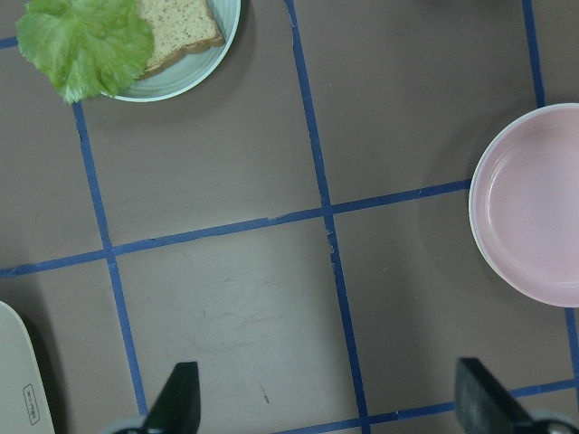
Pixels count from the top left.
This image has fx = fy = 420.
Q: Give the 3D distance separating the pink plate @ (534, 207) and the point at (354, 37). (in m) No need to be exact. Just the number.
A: 0.26
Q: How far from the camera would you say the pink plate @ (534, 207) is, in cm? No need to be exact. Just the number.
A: 44
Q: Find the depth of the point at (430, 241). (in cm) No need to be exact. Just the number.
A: 45
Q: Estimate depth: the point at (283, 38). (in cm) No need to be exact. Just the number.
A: 44
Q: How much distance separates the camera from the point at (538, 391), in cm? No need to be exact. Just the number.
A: 46
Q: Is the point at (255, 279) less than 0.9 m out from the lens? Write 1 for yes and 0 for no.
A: 1
